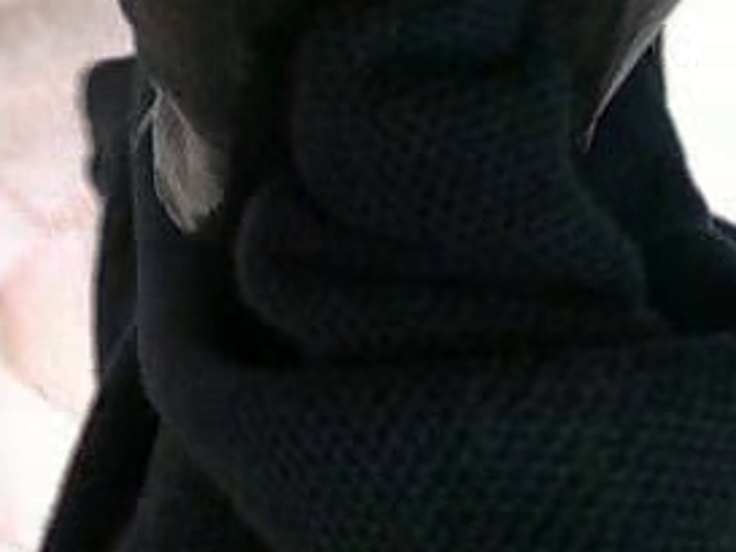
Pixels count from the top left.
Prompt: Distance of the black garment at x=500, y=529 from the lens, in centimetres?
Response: Close to 6 centimetres.

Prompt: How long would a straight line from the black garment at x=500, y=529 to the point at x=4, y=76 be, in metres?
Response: Just about 0.79 metres.

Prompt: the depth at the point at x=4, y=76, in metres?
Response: Close to 0.78 metres.

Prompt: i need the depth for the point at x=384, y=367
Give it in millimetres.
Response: Its depth is about 58 millimetres.

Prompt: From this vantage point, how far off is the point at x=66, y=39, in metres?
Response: It's 0.78 metres away.

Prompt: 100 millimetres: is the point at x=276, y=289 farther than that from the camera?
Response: no

